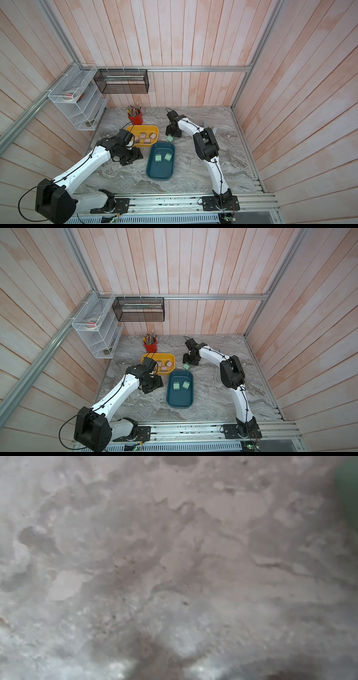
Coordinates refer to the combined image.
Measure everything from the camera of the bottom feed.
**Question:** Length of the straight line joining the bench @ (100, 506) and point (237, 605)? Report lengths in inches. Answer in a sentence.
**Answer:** In the real scene, the bench @ (100, 506) and point (237, 605) are separated by 2.0 in, point to point.

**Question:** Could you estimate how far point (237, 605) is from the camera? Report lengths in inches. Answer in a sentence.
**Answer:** Point (237, 605) appears at a camera distance of 3.6 in.

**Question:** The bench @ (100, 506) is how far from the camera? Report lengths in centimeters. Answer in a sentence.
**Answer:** The depth of the bench @ (100, 506) is 9.1 cm.

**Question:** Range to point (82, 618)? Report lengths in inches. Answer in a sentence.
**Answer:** From the viewpoint of this photo, point (82, 618) is 4.1 in away.

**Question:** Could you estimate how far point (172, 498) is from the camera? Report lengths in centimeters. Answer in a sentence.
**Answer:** The distance from the camera to point (172, 498) is 8.6 cm.

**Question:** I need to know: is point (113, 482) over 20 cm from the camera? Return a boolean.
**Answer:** false

